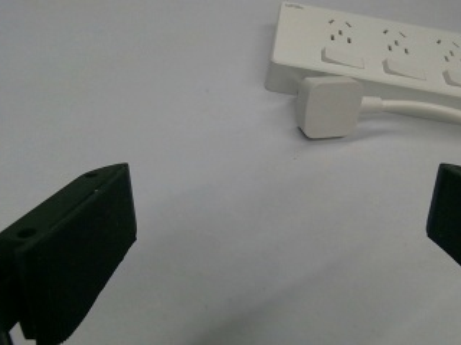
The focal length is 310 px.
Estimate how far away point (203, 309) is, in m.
0.14
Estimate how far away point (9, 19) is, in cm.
23.6
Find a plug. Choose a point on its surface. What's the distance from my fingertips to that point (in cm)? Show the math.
Where the fingertips would meet: pixel (288, 178), depth ~ 11.2 cm
Plug: pixel (329, 97), depth ~ 18.3 cm
Forward = object depth - fingertip depth = 18.3 - 11.2 = 7.1 cm
Right of the fingertips ~ 3.0 cm
Down from the fingertips ~ -4.6 cm
Total distance = sqrt(forward**2 + right**2 + down**2) = sqrt(7.1**2 + 3.0**2 + (-4.6)**2) = 9.0 cm
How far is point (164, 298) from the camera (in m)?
0.14
